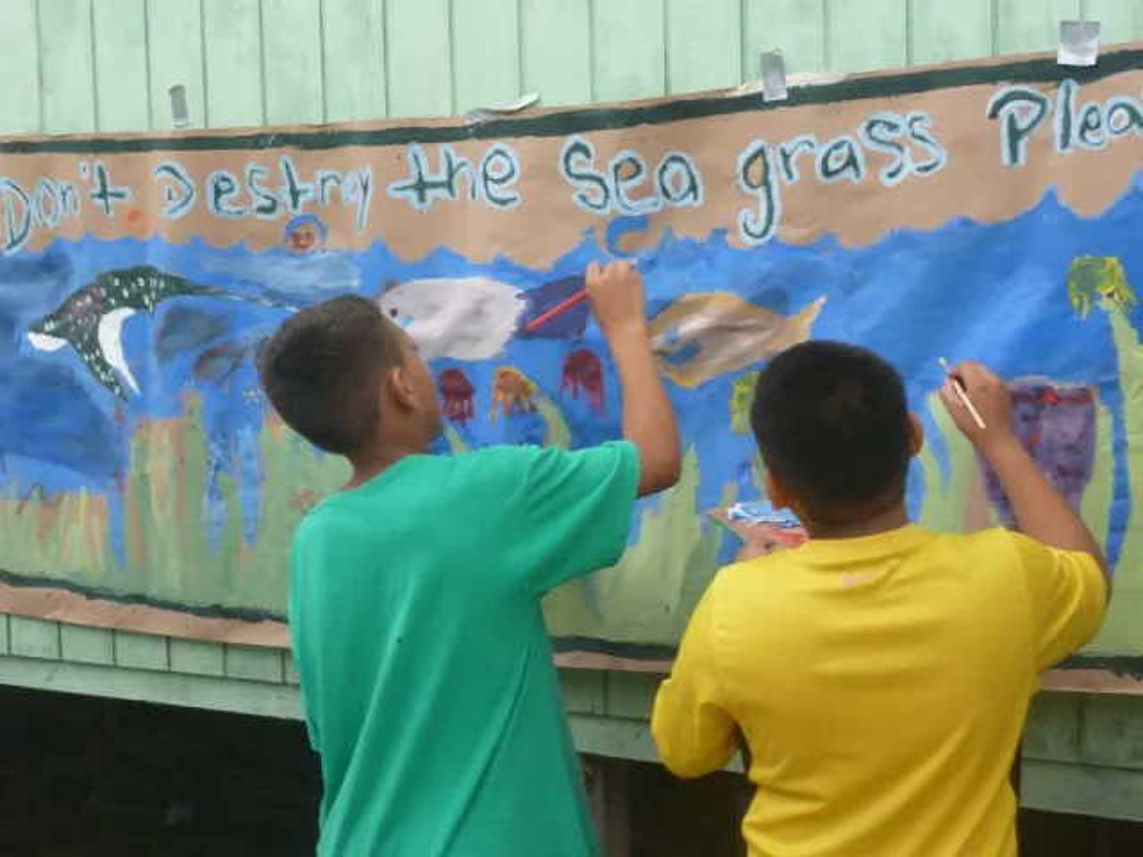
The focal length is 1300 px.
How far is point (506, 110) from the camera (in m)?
2.279
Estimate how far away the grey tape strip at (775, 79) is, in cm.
204.3
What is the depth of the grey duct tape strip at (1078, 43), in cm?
182.2
